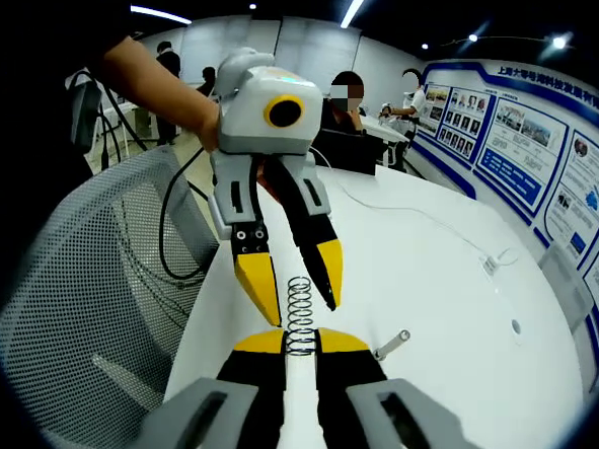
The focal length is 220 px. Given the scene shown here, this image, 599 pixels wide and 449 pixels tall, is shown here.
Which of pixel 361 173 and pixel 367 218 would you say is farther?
pixel 361 173

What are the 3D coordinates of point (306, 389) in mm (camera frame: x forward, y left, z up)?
(165, -6, -163)

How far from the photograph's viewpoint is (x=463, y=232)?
0.492 meters

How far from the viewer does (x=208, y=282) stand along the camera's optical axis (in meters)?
0.248

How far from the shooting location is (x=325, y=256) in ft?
0.482

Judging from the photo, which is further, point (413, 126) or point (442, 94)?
point (442, 94)

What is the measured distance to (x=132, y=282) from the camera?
182 mm

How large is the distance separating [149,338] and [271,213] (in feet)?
0.954

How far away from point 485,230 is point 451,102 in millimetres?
3315

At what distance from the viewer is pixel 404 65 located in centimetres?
324.5

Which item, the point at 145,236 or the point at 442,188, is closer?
the point at 145,236

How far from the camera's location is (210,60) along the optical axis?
334.6cm

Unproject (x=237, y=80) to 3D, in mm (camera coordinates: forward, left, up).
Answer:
(122, 44, 102)

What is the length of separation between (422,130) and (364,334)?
446.0 centimetres

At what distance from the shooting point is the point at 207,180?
6.553 ft

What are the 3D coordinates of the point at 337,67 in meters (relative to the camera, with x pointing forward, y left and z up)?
(3.502, -0.757, 3.259)

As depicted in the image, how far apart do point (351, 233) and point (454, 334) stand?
25.8 cm

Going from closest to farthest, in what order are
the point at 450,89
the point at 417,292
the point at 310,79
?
the point at 417,292, the point at 450,89, the point at 310,79

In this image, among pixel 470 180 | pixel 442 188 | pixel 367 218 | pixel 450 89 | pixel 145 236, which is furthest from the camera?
pixel 450 89

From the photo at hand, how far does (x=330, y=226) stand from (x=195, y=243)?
0.207 metres

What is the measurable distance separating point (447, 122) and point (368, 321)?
379.8cm

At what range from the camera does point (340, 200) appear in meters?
0.480

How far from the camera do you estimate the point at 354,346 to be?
8.0 centimetres
